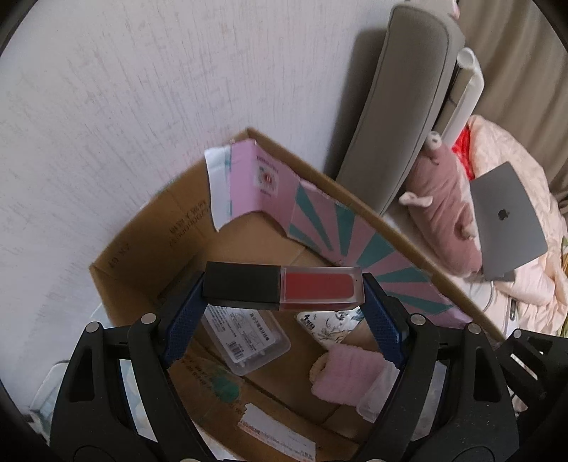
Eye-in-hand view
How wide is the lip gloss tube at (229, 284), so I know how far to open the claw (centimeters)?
2.1 cm
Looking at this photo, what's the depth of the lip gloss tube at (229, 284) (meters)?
0.100 m
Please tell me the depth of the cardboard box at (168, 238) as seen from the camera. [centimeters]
17.5 cm
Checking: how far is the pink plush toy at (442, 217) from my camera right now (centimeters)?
38.6 cm
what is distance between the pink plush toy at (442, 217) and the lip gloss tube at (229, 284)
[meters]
0.471 m
